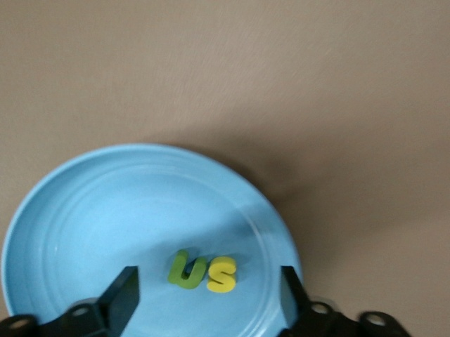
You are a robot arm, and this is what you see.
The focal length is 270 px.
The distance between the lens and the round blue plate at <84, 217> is 189 mm.
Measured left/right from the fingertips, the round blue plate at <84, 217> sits 89 mm to the left.
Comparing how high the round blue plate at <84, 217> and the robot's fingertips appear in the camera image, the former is higher.
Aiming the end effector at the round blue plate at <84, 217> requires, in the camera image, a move up.
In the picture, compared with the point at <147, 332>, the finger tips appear higher.
